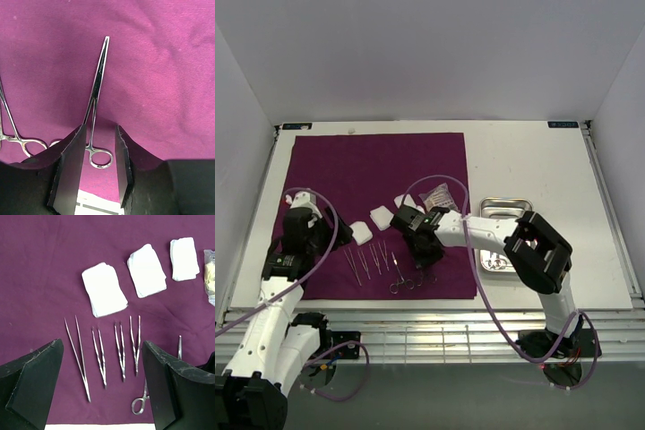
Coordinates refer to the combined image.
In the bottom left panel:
**How much further from the camera does pixel (132, 387) appear to be than pixel (77, 239) in centimeters? A rough figure will do.**
5

**Depth to pixel (164, 303), please. Use centimeters. A rough figure will do.**
31

**Quick check: how far is pixel (72, 366) from pixel (143, 258) in centimeters? A rough figure will do.**
20

**Could you check if pixel (72, 366) is closer to the camera than 20 cm?**
no

**Estimate the distance between the camera and pixel (115, 335). Use centimeters. A rough figure will do.**
28

**depth of pixel (117, 317)
Use centimeters. A rough figure will do.**
28

**Depth estimate for pixel (143, 258), please. Use centimeters. A rough figure will do.**
27

